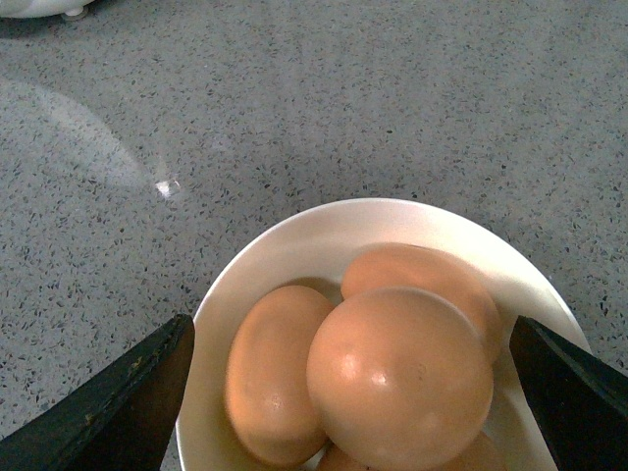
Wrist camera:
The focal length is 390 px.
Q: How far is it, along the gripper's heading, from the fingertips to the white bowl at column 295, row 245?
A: 0.040 m
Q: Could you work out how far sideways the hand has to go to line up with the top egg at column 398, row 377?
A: 0.009 m right
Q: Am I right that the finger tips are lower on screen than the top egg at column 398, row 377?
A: no
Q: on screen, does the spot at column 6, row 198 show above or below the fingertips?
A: above
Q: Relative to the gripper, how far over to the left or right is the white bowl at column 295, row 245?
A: 0.015 m left
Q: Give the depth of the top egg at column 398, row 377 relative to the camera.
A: 0.076 m
